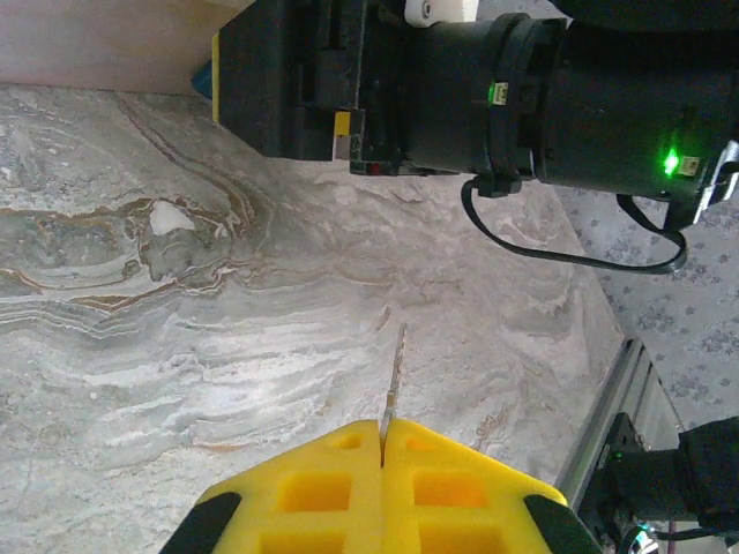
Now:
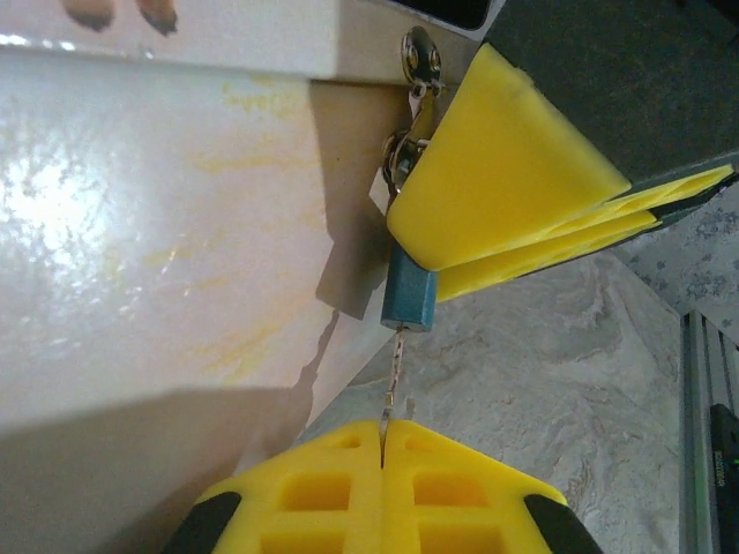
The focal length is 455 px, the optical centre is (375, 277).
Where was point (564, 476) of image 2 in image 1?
[485, 411]
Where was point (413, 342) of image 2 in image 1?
[405, 267]
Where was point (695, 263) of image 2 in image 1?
[655, 299]
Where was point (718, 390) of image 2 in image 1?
[629, 402]
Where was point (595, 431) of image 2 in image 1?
[521, 391]
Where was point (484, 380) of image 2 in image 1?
[450, 318]
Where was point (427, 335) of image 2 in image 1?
[419, 266]
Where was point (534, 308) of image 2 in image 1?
[508, 281]
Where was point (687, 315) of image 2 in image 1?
[631, 340]
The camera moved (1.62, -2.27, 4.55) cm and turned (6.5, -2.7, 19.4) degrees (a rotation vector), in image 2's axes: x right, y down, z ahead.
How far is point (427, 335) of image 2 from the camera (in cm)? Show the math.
Same point in image 1: (419, 266)
Lens distortion: small
Without the rotation = (419, 266) rotated by (-6.5, 2.7, -19.4) degrees = (443, 299)
Parallax in y = 299 - 335 = -36 px
Pixels from centre = 299 - 277 = 22 px
Depth = (focal length * move down - pixels from centre * move ahead) / parallax = (455 * (-2.27) - 22 * 4.55) / (-36) = (-1032.85 - 100.1) / (-36) = -1132.95 / (-36) = 31.5 cm
